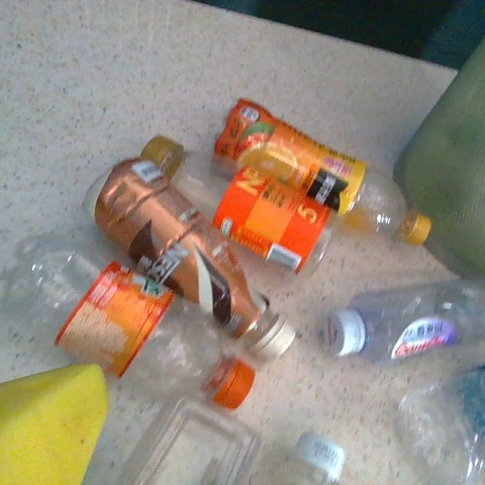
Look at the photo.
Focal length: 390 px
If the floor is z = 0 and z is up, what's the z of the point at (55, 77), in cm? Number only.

0.0

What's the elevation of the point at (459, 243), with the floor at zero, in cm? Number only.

4.0

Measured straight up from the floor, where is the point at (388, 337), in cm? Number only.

4.7

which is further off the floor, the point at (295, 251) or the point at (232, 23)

point at (295, 251)

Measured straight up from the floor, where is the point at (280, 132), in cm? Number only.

6.2

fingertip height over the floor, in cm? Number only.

18.8

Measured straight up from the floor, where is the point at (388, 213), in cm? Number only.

4.4

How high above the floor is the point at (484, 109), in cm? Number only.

13.6

